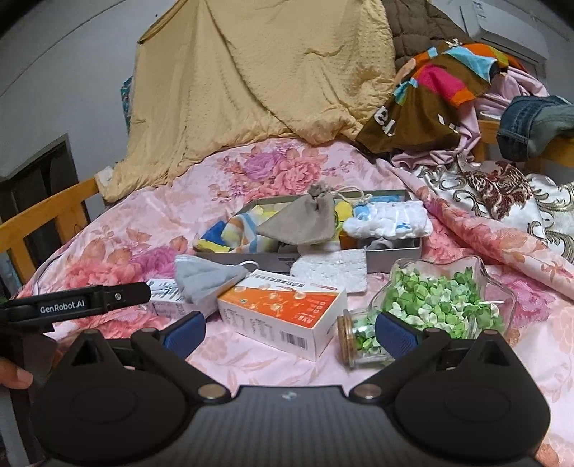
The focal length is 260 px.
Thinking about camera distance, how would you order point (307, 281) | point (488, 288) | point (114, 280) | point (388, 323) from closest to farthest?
point (388, 323) → point (488, 288) → point (307, 281) → point (114, 280)

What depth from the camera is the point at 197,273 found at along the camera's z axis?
12.08 inches

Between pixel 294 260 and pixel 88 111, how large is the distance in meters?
1.636

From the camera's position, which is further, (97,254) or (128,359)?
(97,254)

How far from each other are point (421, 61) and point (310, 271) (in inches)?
30.20

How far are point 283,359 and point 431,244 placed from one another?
0.281m

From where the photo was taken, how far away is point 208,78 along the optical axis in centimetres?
89.8

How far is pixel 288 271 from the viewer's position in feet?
1.260

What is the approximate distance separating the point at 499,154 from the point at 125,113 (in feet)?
5.335

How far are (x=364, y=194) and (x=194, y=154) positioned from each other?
616 millimetres

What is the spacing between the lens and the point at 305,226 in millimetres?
360

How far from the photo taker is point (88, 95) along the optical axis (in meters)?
1.034

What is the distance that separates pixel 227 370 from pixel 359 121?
813mm

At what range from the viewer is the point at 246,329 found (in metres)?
0.282

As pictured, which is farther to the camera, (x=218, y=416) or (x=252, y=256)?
(x=252, y=256)

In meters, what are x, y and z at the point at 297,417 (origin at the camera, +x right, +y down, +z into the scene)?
(0.002, 0.035, 0.048)

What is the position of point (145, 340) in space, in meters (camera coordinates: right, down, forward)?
(-0.050, 0.031, 0.078)

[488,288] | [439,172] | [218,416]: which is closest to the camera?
[218,416]

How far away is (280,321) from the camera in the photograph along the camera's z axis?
0.824ft

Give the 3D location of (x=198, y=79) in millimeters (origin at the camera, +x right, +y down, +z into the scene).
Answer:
(-379, -694, 882)

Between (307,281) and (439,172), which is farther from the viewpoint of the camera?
(439,172)

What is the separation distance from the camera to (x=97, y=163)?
48.08 inches

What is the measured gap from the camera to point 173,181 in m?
0.818
